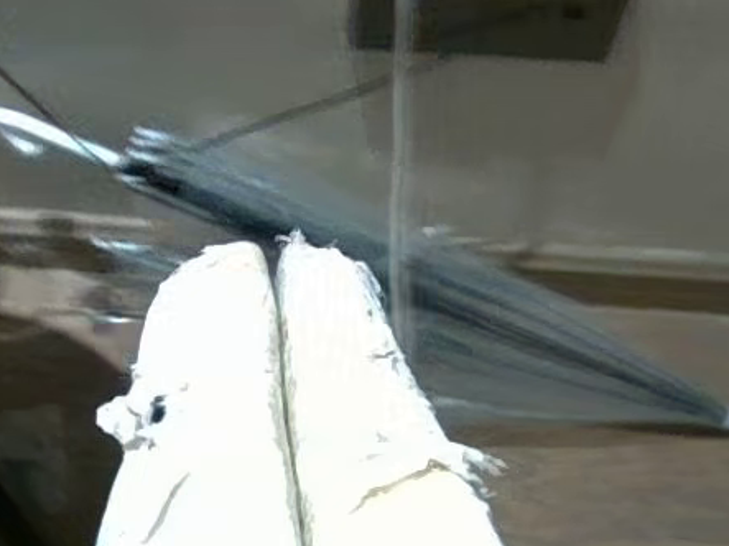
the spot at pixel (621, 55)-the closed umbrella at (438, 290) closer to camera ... the spot at pixel (621, 55)
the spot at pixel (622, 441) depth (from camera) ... 93.5 centimetres
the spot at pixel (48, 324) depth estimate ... 95.6 centimetres
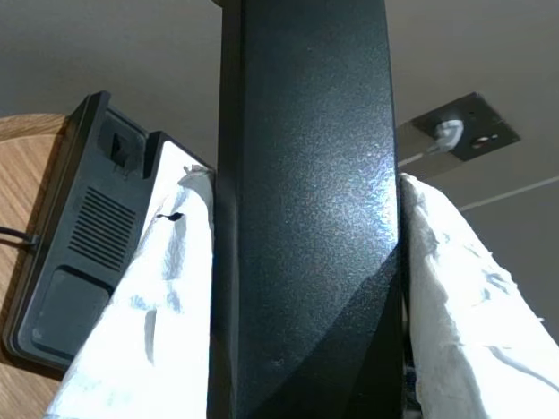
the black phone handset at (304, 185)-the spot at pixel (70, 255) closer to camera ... the black phone handset at (304, 185)
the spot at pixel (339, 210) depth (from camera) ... 10.2 centimetres
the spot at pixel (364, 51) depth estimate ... 11.4 centimetres
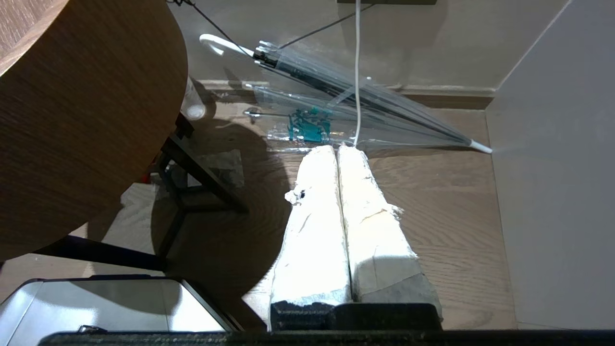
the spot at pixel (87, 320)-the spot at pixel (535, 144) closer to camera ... the spot at pixel (87, 320)
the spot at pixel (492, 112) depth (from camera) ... 75.5 centimetres
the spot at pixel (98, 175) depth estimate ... 27.2 centimetres
